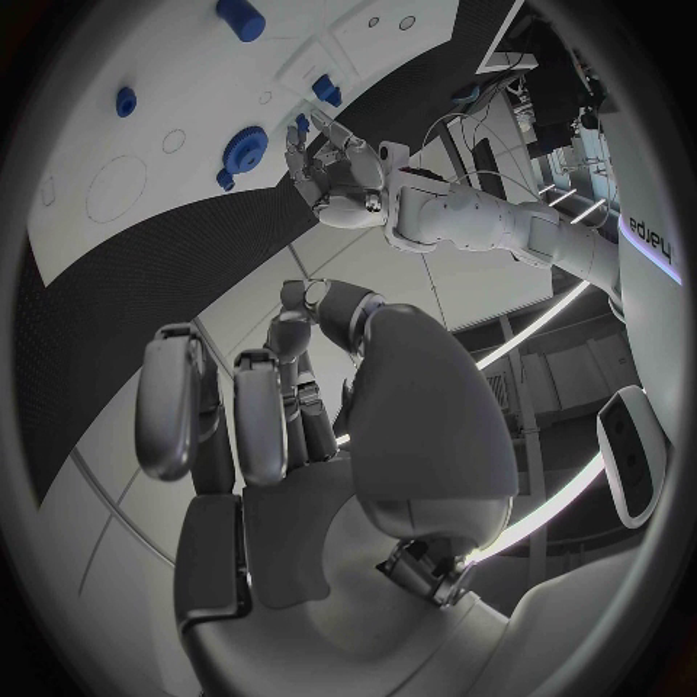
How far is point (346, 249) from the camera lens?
5.026 ft

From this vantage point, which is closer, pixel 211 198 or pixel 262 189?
pixel 211 198

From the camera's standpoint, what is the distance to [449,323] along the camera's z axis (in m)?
1.43

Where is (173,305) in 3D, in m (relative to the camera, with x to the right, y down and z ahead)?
(-0.476, -0.094, 0.421)

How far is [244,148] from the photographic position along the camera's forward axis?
0.17 m

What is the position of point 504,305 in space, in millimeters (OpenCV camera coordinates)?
(1172, -244, 1120)

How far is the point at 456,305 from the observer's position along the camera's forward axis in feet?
4.41

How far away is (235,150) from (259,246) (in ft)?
1.89

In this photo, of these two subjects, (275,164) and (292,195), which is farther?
(292,195)

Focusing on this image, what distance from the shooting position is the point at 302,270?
1706mm

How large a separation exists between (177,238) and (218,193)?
3.60 inches

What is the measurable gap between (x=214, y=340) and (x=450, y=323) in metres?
1.80

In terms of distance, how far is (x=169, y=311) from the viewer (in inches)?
16.64

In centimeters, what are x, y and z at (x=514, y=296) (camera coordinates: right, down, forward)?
(120.9, -28.6, 104.4)

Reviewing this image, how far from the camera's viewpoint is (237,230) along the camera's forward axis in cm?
41.0

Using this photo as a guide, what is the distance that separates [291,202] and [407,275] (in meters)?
1.10

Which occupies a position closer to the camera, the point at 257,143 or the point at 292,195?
the point at 257,143

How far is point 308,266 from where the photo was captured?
1.69 meters

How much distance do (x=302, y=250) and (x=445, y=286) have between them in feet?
3.95

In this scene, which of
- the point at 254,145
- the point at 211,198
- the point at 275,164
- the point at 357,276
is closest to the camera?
the point at 254,145

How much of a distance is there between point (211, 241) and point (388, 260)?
1295mm

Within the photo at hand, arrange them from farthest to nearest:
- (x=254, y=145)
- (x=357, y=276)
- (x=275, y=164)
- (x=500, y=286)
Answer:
1. (x=357, y=276)
2. (x=500, y=286)
3. (x=275, y=164)
4. (x=254, y=145)

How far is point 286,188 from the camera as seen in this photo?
0.41 m
